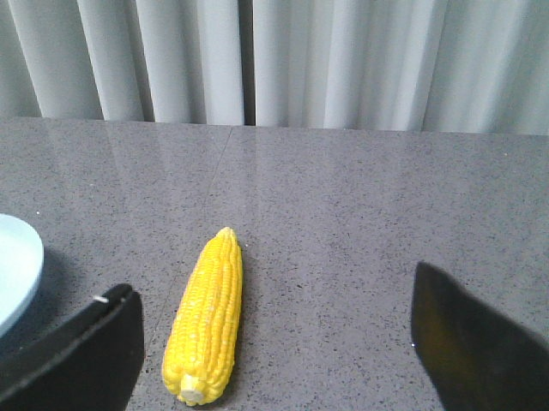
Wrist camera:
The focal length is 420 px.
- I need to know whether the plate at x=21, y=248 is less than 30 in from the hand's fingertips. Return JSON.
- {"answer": true}
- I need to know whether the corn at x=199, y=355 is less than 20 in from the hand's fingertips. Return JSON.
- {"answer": true}
